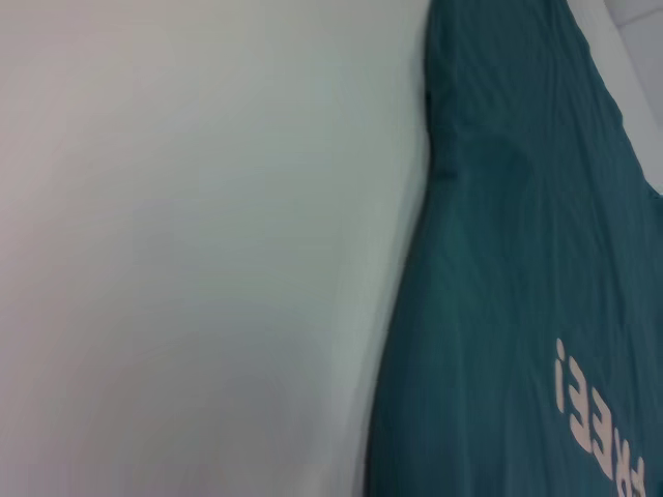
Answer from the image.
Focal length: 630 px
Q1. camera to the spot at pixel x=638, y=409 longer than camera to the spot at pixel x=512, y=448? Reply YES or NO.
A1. YES.

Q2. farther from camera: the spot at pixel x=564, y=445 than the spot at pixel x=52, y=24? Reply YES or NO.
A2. YES.

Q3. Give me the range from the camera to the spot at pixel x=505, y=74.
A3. 43 centimeters.

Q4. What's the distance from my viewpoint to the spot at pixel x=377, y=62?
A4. 29 centimeters.

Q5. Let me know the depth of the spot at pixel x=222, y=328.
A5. 17 centimeters.

